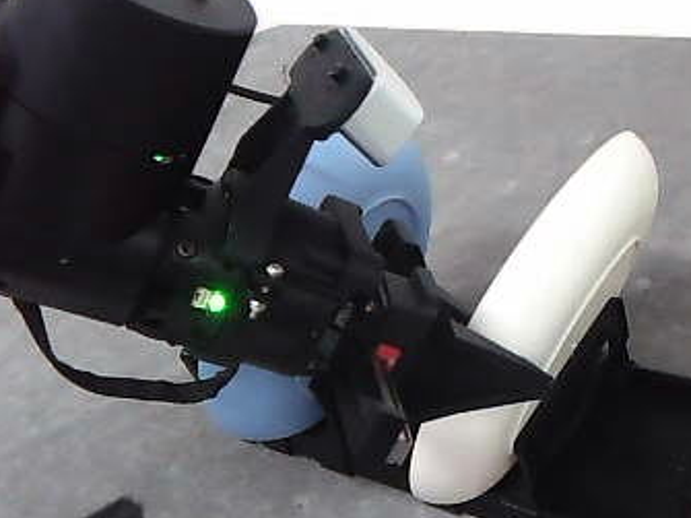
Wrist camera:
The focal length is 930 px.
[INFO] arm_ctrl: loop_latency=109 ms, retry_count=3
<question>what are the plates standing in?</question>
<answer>They're standing upright in a black rack on the grey surface.</answer>
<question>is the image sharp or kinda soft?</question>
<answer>It's a bit soft and low-res, though the main shapes are still clear.</answer>
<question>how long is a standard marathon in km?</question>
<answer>about 42.2 km</answer>
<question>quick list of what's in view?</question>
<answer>A black robot arm with a gripper and green lights, two plates, a black rack and a grey surface.</answer>
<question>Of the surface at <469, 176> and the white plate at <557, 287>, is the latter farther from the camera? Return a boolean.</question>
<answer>false</answer>
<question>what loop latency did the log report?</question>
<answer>109 ms</answer>
